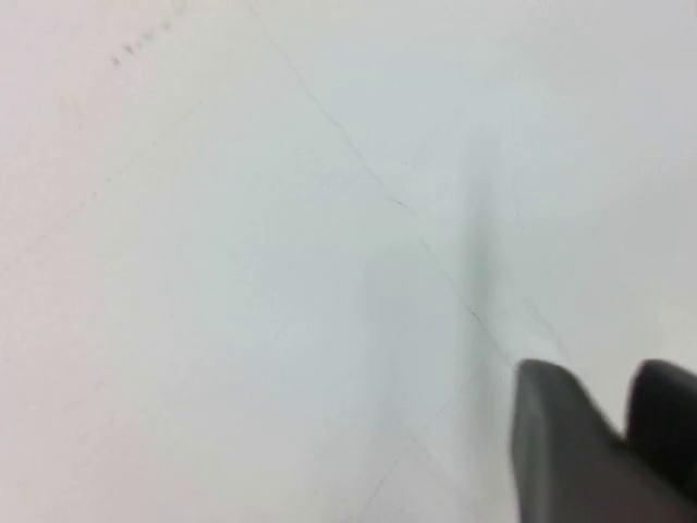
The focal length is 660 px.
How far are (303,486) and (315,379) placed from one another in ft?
0.108

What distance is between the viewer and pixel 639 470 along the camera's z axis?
0.084 metres

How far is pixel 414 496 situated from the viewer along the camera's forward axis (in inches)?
8.27

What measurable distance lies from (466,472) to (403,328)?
5.0 cm

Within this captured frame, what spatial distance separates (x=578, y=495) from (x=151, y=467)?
0.154 m

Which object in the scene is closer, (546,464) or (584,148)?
(546,464)

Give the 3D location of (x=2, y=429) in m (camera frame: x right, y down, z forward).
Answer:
(-0.102, 0.047, 0.195)

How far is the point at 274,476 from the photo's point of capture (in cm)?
20.4

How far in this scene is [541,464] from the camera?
95 millimetres

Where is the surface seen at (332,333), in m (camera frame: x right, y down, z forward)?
(-0.006, 0.021, 0.208)

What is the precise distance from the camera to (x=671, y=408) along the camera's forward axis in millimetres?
99

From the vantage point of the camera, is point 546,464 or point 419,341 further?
point 419,341

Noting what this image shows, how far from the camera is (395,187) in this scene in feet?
0.693

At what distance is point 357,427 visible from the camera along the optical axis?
0.683 feet

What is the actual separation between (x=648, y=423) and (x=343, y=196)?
125mm

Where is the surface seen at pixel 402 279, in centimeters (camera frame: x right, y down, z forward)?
(1.6, 0.4, 21.1)

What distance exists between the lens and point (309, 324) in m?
0.207

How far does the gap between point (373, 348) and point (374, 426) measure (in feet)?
0.081

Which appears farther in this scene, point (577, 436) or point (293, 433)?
point (293, 433)

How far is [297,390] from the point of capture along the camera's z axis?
0.206 m
